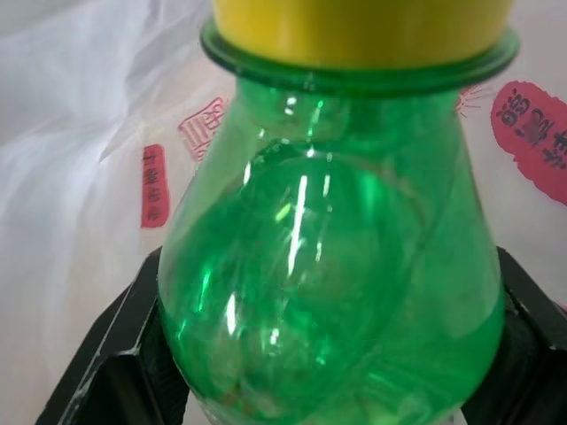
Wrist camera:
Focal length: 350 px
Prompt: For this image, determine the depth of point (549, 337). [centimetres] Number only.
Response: 6.1

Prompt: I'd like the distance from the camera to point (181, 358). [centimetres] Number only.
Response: 6.4

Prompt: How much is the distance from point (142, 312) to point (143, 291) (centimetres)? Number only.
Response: 0.6

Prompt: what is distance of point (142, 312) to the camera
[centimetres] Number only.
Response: 6.5

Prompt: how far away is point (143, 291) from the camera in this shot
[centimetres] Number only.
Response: 7.0

